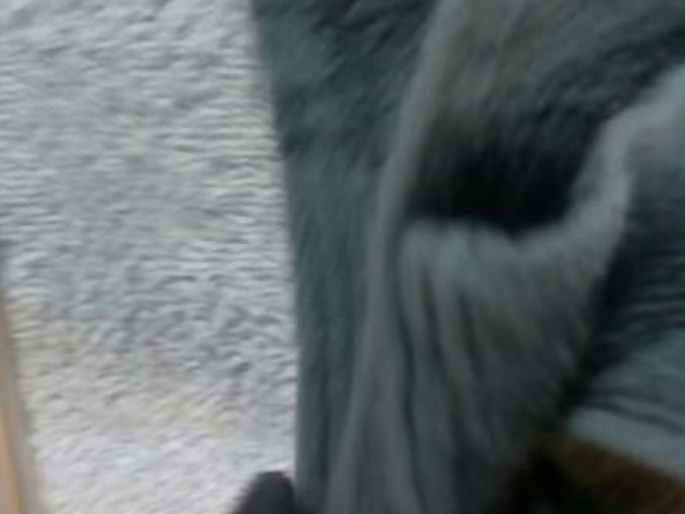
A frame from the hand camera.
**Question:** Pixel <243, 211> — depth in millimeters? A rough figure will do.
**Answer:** About 111 mm.

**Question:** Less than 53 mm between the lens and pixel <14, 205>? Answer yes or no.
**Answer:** No.

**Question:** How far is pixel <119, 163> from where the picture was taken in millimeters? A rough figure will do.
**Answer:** Around 112 mm.

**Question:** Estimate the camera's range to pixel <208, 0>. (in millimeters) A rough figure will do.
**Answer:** It's about 103 mm away.

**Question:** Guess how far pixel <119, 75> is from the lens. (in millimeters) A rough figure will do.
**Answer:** Estimated at 108 mm.

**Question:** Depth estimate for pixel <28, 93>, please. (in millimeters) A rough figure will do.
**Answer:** 112 mm or so.

